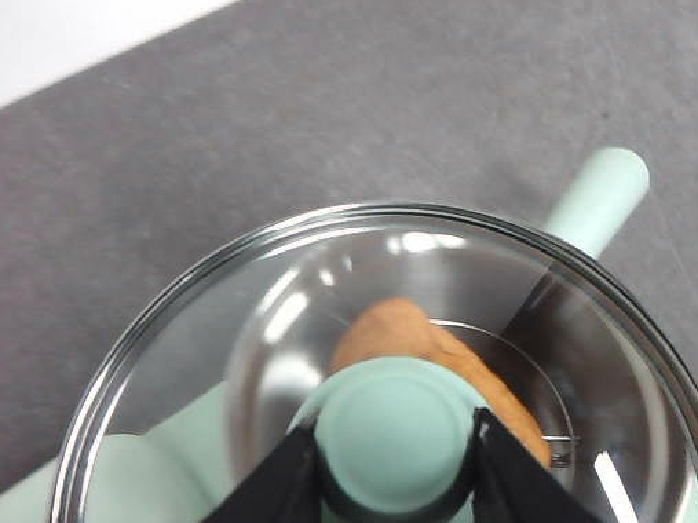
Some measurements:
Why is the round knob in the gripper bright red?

It isn't red; it's mint green.

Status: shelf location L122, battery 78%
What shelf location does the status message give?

Shelf location L122.

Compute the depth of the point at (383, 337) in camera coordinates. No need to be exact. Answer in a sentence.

As far as I can tell, the point at (383, 337) is 7 inches from the camera.

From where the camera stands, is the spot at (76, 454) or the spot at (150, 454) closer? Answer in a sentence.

Between the spot at (76, 454) and the spot at (150, 454), the one closer to the camera is the spot at (76, 454).

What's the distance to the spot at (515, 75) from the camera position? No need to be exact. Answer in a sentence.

The depth at the spot at (515, 75) is 20 inches.

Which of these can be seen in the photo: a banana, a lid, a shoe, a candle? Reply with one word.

Lid

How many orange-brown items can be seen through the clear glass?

There is one orange-brown item visible through the glass.

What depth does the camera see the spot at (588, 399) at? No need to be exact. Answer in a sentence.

The depth of the spot at (588, 399) is 7 inches.

